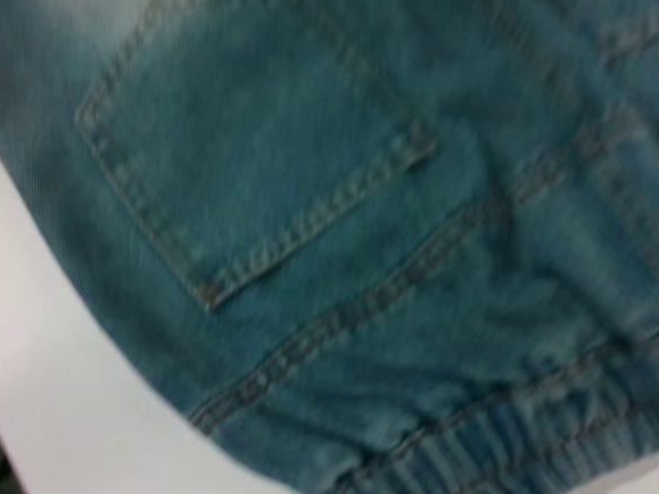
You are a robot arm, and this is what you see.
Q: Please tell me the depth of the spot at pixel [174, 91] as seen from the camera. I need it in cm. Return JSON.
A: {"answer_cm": 30.2}
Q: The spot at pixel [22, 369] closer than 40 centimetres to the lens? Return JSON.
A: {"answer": true}
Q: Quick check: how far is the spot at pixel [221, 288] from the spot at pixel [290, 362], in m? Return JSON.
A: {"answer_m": 0.043}
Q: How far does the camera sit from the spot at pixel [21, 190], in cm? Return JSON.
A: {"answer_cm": 30.6}
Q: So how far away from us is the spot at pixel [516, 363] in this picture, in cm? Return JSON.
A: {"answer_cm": 25.1}
